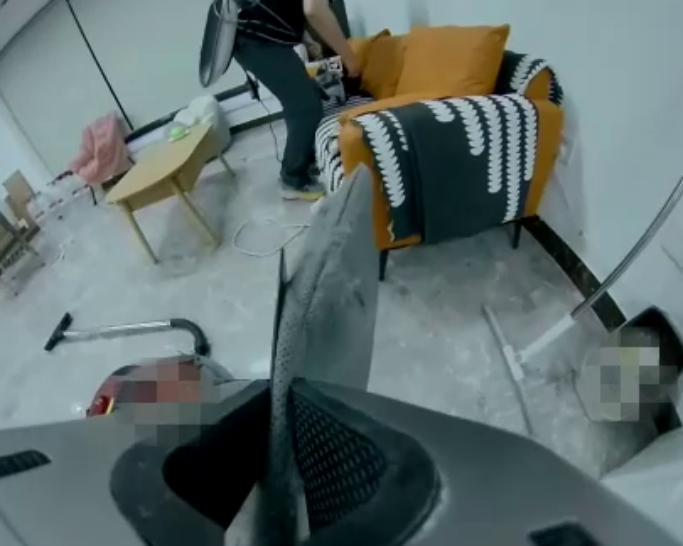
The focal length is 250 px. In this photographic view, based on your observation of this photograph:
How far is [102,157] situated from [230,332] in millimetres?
2821

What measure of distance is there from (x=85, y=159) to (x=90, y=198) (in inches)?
21.67

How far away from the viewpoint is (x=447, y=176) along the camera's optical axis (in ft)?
1.988

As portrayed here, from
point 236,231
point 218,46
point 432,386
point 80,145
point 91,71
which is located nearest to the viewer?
point 432,386

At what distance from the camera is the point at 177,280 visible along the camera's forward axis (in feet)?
3.529

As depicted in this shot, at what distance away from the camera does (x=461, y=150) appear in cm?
57.3

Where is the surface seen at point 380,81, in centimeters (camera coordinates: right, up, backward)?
(24.2, 95.8, -113.1)

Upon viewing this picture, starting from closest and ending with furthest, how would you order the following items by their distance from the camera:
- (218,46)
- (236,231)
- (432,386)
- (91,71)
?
(432,386) < (218,46) < (236,231) < (91,71)

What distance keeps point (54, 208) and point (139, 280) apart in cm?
335.5

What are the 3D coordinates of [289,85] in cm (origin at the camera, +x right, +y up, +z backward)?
(-20.1, 86.8, -99.0)

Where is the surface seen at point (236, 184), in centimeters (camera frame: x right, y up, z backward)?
(-72.7, 63.9, -164.5)

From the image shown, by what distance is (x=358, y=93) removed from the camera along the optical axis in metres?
1.350

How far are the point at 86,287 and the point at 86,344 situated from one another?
1.843 feet

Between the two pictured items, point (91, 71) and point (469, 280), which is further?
point (91, 71)

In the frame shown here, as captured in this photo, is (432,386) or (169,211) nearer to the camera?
(432,386)

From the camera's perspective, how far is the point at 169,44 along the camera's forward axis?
176.7 cm

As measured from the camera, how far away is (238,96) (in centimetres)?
239.0

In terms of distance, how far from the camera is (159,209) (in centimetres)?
163.2

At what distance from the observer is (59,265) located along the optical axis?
1386 mm

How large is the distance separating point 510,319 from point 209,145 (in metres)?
1.681

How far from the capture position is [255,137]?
7.665 ft

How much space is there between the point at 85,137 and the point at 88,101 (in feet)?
1.591

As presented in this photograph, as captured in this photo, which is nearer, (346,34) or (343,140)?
(343,140)
